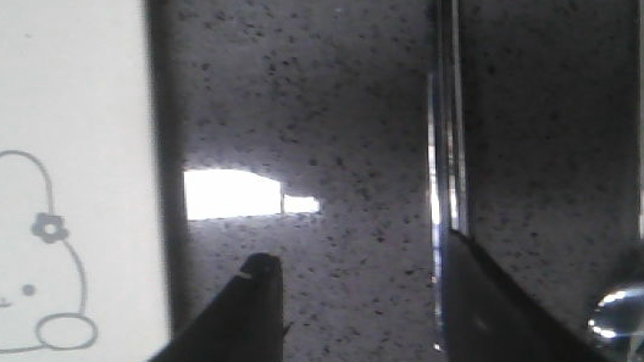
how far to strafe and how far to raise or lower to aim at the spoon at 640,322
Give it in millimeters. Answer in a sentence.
To aim the arm at the spoon at 640,322, jog it 95 mm right and 65 mm down.
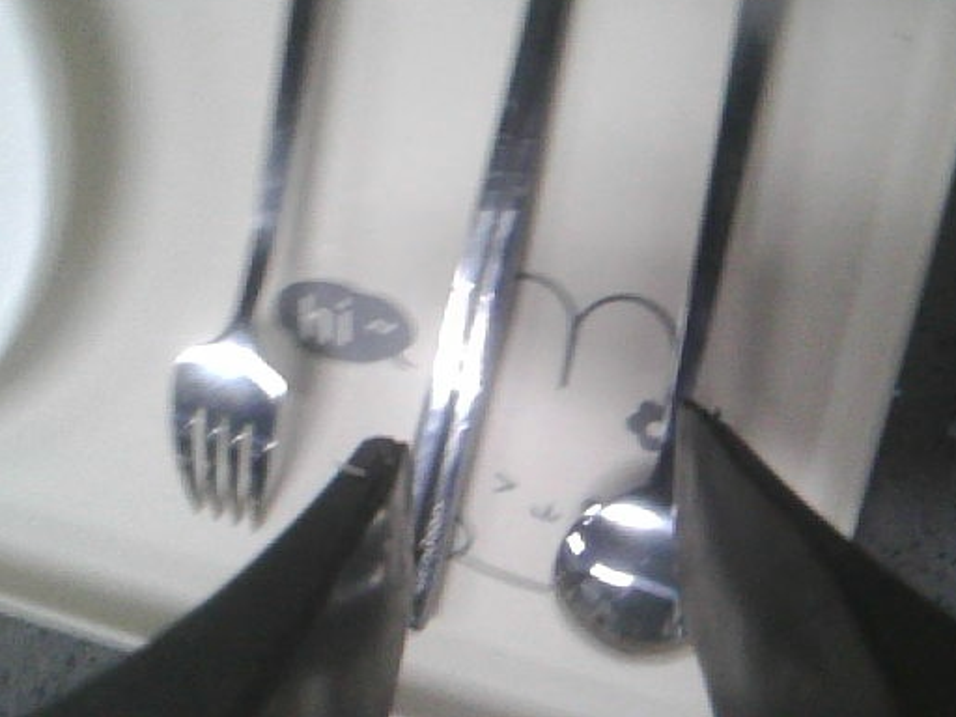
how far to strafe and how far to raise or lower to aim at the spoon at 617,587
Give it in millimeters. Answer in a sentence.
To aim the arm at the spoon at 617,587, jog it 15 mm right and 67 mm down.
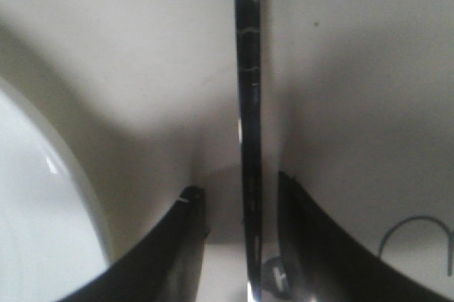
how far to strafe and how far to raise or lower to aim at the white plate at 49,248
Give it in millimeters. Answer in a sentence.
To aim the arm at the white plate at 49,248, jog it 67 mm left and 19 mm down.
